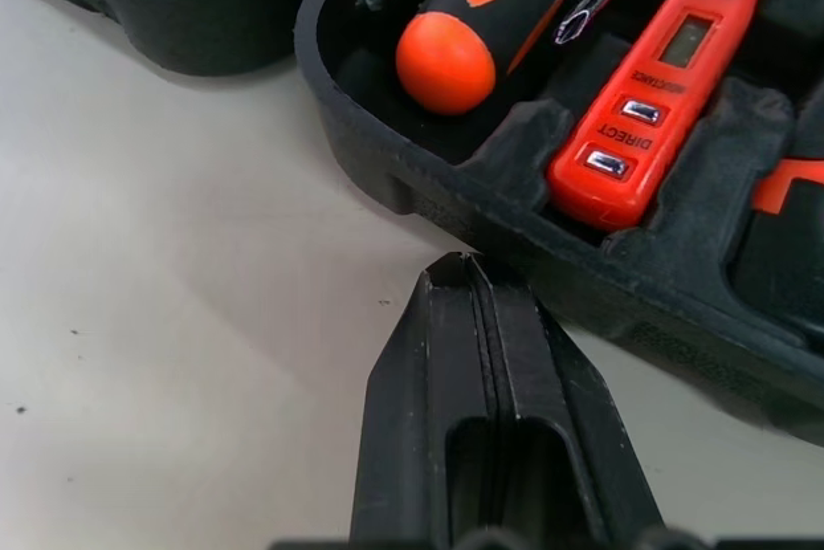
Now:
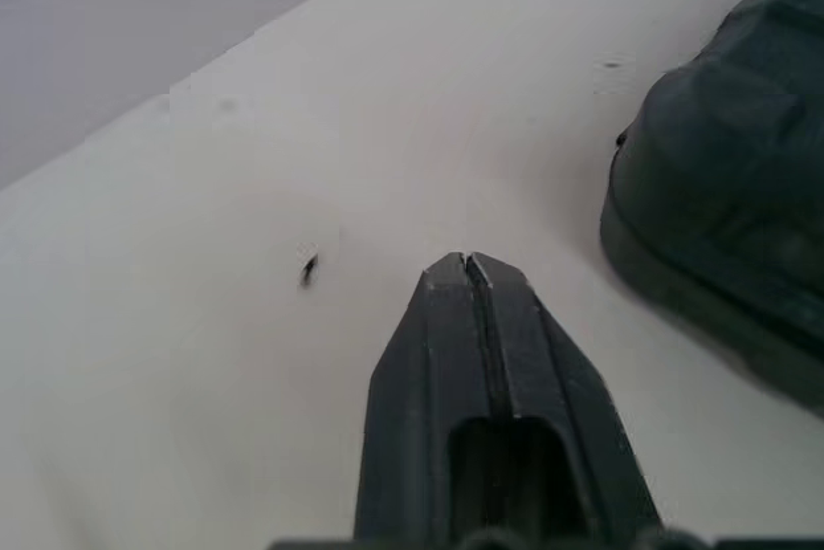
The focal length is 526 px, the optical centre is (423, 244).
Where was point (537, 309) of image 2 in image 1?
on the gripper
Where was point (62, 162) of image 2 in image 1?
out of view
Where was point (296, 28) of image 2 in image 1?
out of view
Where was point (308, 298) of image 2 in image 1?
out of view
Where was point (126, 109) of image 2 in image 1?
out of view
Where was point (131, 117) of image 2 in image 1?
out of view
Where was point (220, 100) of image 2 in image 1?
out of view
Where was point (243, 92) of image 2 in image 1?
out of view
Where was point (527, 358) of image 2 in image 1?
on the gripper
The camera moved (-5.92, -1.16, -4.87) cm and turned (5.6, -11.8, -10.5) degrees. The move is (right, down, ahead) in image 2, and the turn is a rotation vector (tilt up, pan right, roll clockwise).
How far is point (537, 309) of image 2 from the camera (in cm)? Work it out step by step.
Same point in image 1: it moves with the camera, so can't triangulate
Depth by eye ≈ 7.2 cm
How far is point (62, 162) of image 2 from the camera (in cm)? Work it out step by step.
Same point in image 1: out of view, so can't triangulate
Depth by eye ≈ 20.6 cm
